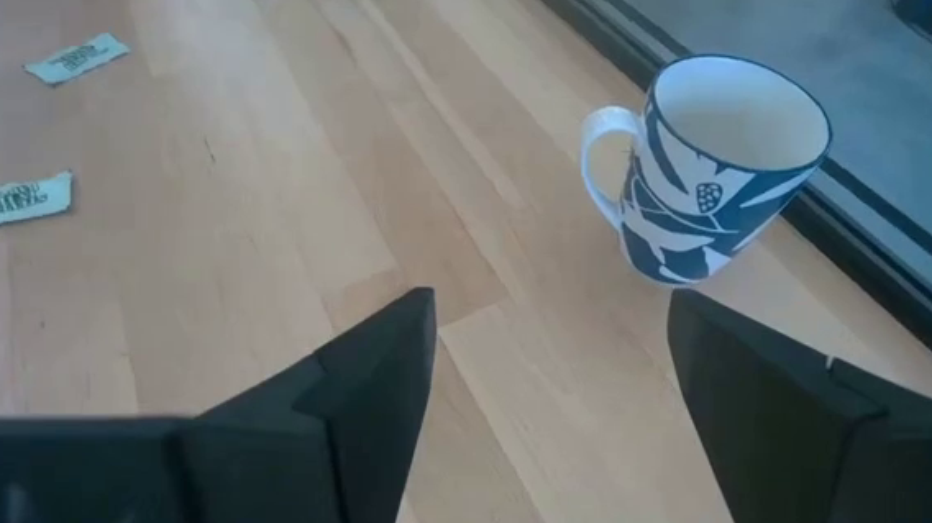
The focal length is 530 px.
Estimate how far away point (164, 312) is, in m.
0.278
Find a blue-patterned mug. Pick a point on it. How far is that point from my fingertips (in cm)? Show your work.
Where the fingertips would meet: pixel (554, 326), depth: about 10.9 cm
Blue-patterned mug: pixel (729, 130), depth: about 29.6 cm
Ahead = object depth - fingertip depth = 29.6 - 10.9 = 18.7 cm
Right of the fingertips: about 11.6 cm
Down from the fingertips: about -7.8 cm
Total distance = sqrt(ahead^2 + right^2 + down^2) = sqrt(18.7^2 + 11.6^2 + (-7.8)^2) = 23.3 cm
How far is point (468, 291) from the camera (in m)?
0.304
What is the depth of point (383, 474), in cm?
7.7
